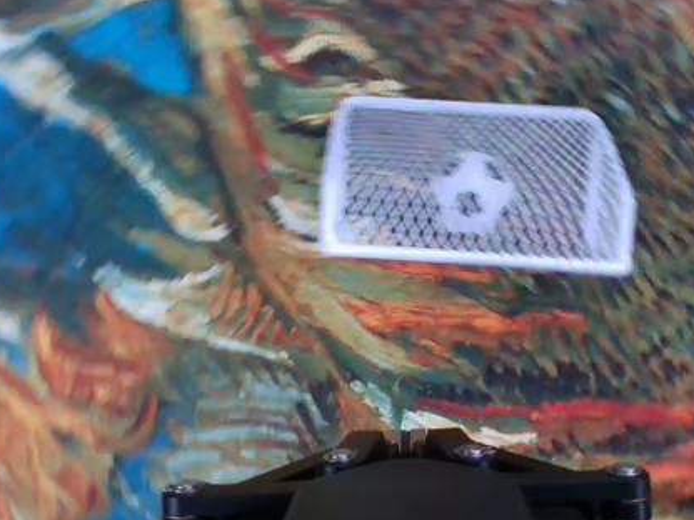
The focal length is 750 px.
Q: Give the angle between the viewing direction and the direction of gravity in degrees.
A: 9°
